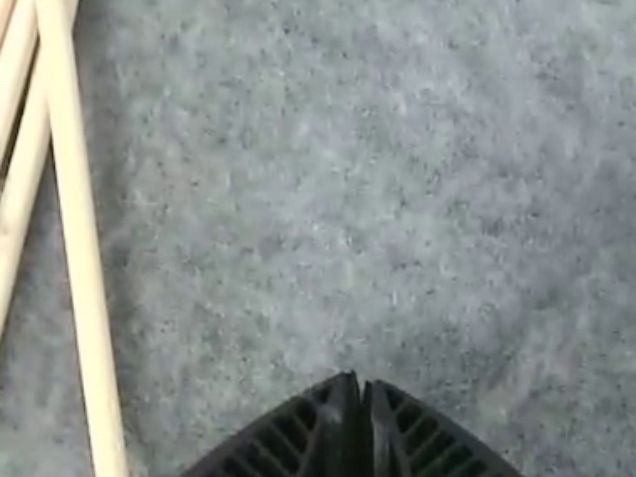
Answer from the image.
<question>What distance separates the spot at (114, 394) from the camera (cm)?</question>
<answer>14.4 cm</answer>
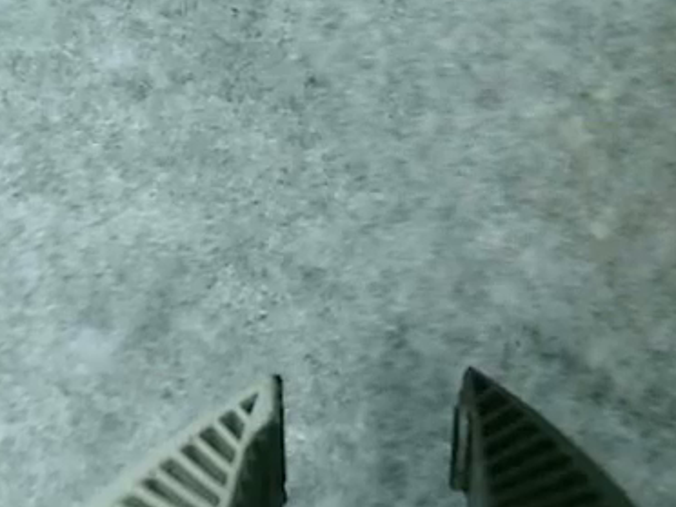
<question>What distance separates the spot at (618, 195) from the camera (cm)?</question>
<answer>16.6 cm</answer>
